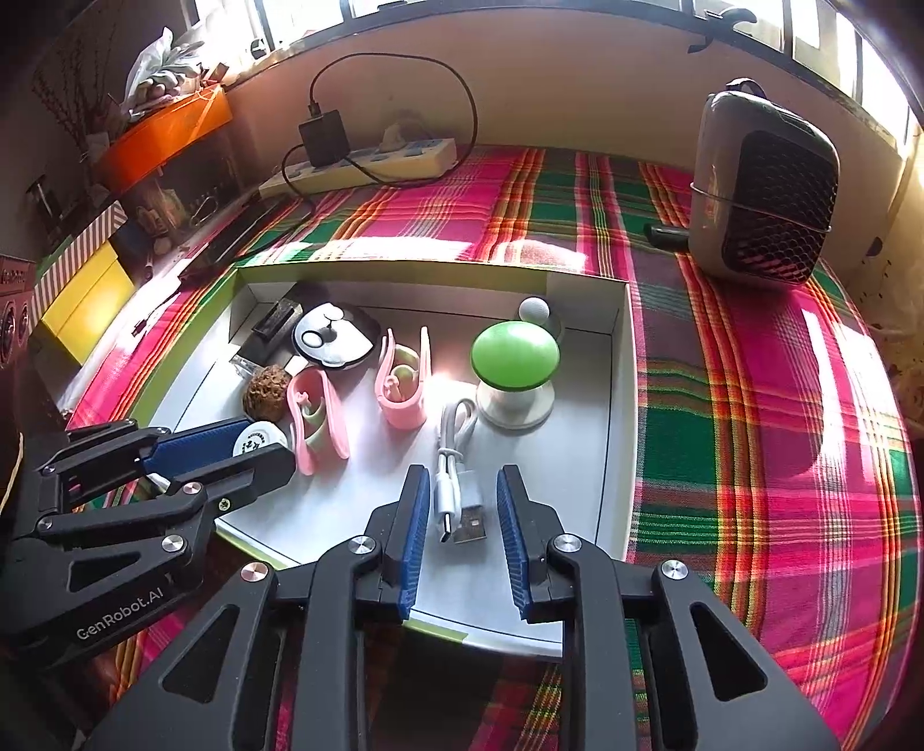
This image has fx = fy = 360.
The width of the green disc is 3.3 centimeters.
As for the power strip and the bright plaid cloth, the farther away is the power strip.
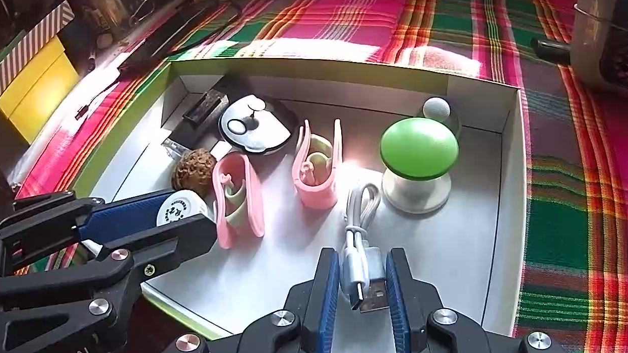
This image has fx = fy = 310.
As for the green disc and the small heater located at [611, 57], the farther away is the small heater.
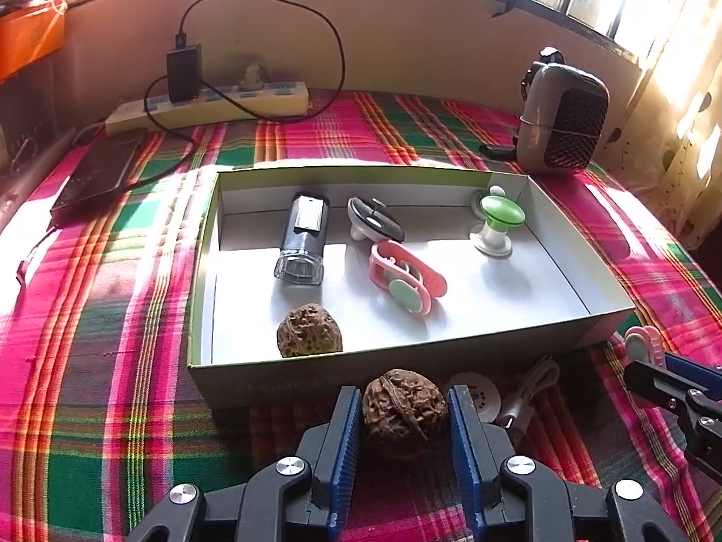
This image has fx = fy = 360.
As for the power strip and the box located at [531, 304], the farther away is the power strip.
